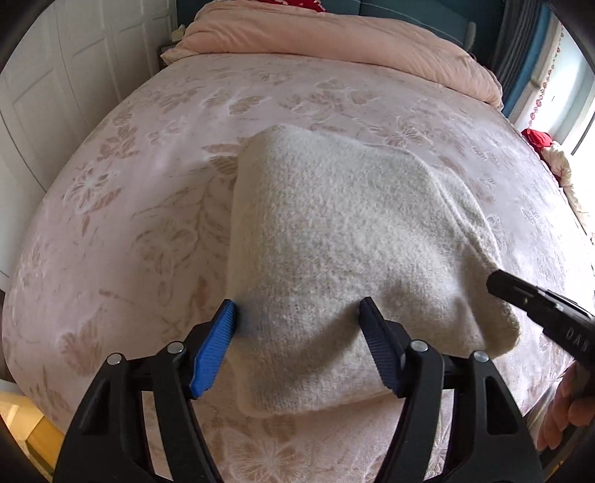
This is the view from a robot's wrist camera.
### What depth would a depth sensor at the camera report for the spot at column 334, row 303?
About 11.9 cm.

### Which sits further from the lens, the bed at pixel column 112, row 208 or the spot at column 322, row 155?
The bed at pixel column 112, row 208 is farther.

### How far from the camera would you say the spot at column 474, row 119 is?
Roughly 55.0 cm from the viewpoint.

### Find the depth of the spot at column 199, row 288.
Its depth is about 18.6 cm.

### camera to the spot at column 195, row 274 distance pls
Somewhere near 19.2 cm.

